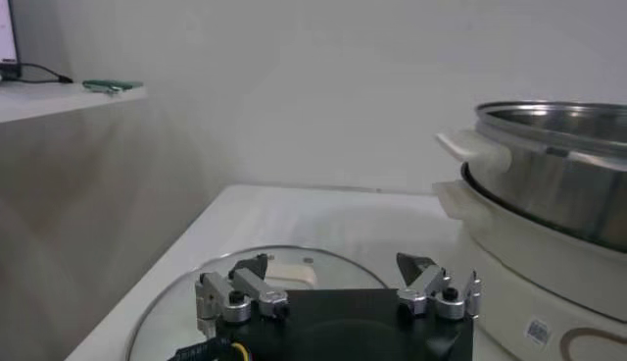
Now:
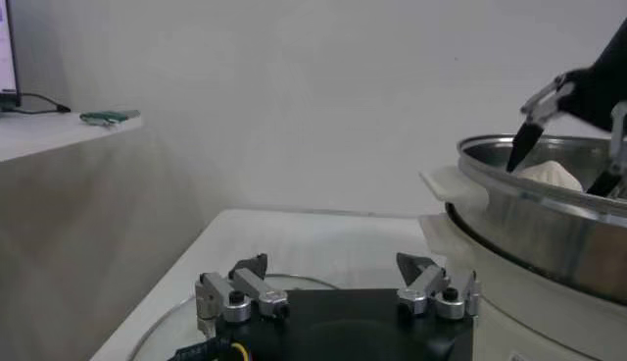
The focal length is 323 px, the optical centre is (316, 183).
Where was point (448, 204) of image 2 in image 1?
[464, 170]
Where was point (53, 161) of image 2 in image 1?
[56, 136]
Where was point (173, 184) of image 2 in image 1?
[178, 160]
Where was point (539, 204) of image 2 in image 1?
[566, 159]
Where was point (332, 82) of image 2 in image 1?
[341, 53]
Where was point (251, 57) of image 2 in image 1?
[257, 26]
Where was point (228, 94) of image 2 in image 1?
[234, 66]
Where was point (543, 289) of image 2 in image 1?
[567, 249]
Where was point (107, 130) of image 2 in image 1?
[111, 98]
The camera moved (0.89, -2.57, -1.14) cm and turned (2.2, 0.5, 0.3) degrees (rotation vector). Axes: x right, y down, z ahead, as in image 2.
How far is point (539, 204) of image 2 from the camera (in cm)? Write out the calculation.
Match in image 1: (566, 159)
Lens distortion: small
Corrected for the turn = (566, 159) rotated by (-2.2, -0.5, -0.3) degrees = (561, 170)
Parallax in y = 170 - 204 = -34 px
Pixels from centre = 170 - 183 = -13 px
Depth = (focal length * move down - pixels from centre * move ahead) / parallax = (323 * (-2.57) - (-13) * (-1.14)) / (-34) = (-830.11 - 14.82) / (-34) = -844.93 / (-34) = 24.9 cm
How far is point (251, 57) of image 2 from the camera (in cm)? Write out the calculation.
Match in image 1: (257, 26)
Lens distortion: small
Corrected for the turn = (257, 26) rotated by (-2.2, -0.5, -0.3) degrees = (254, 41)
Parallax in y = 41 - 57 = -16 px
Pixels from centre = 41 - 183 = -142 px
Depth = (focal length * move down - pixels from centre * move ahead) / parallax = (323 * (-2.57) - (-142) * (-1.14)) / (-16) = (-830.11 - 161.88) / (-16) = -991.99 / (-16) = 62.0 cm
